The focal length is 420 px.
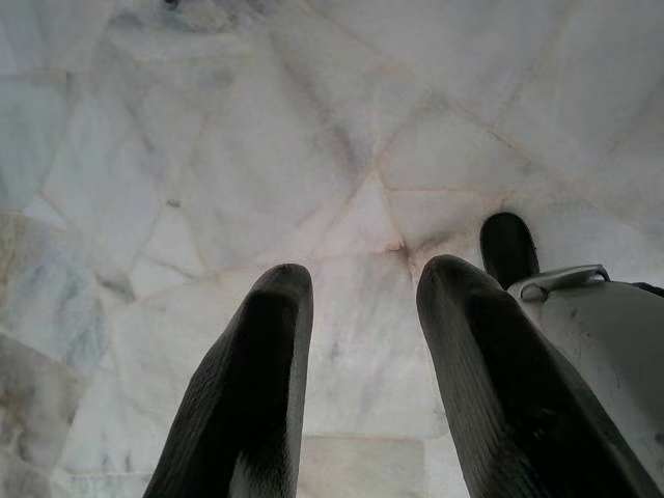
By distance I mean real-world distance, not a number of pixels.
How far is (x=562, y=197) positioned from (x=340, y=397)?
1.586ft

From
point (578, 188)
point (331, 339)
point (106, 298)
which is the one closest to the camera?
point (578, 188)

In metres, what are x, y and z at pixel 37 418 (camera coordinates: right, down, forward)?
(-0.738, 0.415, 1.035)

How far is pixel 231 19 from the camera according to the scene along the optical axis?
0.73 metres

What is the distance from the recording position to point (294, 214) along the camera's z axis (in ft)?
2.40

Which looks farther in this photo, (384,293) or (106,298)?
(106,298)

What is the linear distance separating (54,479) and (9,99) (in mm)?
925

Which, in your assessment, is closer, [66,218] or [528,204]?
[528,204]

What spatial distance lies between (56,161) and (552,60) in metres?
0.99

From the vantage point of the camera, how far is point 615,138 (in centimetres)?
56.4

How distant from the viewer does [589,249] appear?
0.59m

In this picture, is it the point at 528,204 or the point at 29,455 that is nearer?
the point at 528,204

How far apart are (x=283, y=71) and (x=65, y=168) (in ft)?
1.84

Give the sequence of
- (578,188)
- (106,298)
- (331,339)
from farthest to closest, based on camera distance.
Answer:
(106,298) > (331,339) > (578,188)

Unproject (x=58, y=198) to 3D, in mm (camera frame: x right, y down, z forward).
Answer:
(-621, -118, 934)

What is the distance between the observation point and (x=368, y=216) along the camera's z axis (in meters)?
0.69

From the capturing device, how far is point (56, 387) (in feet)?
3.28

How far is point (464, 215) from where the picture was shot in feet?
2.10

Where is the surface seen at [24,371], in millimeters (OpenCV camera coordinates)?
(-773, 300, 1037)

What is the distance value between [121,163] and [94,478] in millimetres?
741

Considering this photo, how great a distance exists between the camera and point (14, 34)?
936mm

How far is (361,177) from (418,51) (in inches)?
8.21

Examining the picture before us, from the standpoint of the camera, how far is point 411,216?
0.67m
